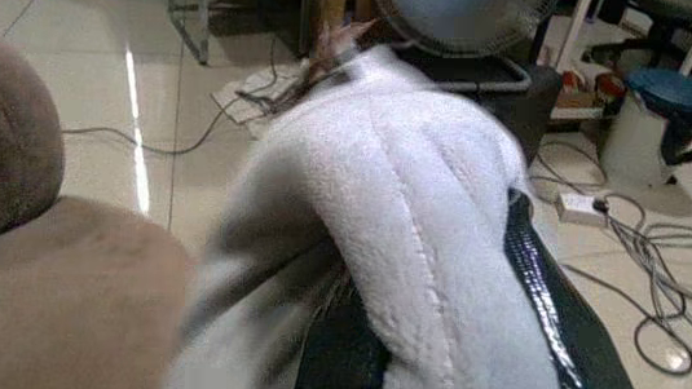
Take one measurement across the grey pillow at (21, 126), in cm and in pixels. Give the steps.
Real size ≈ 18.6 cm
Edges: (21, 57), (21, 222)
Size in pixels = 222 - 57 = 165 px
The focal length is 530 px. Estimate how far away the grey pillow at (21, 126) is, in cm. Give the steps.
Depth = focal length · real size / size in pixels = 530 · 18.6 / 165 = 59.7 cm
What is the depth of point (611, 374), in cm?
6.2
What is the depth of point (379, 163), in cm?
6.6
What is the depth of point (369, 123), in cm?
7.2
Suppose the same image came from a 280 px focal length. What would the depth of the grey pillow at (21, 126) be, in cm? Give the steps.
Depth = focal length · real size / size in pixels = 280 · 18.6 / 165 = 31.6 cm
